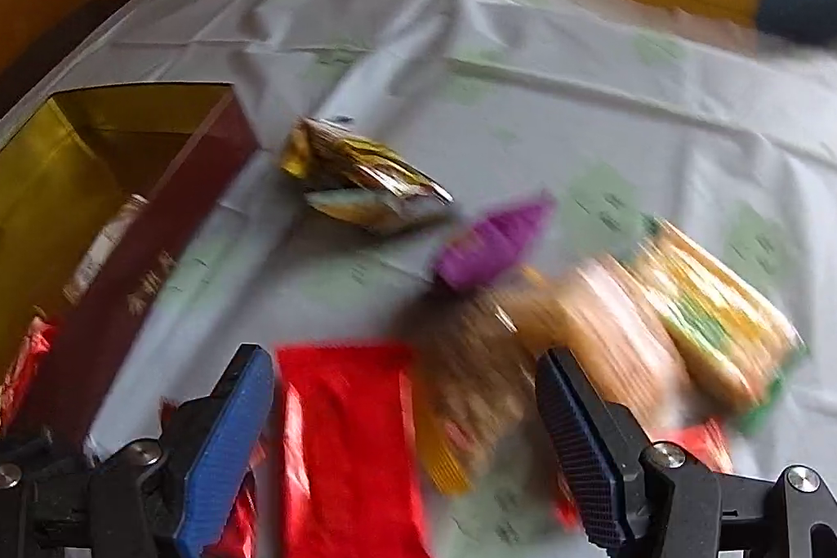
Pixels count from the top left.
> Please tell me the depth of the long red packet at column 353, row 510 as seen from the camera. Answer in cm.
Around 17.2 cm.
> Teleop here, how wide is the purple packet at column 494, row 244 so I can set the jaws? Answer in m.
Looks like 0.023 m.
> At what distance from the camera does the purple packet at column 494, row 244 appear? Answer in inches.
It's roughly 7.8 in from the lens.
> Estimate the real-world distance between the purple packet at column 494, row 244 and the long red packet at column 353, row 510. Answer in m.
That's roughly 0.120 m.
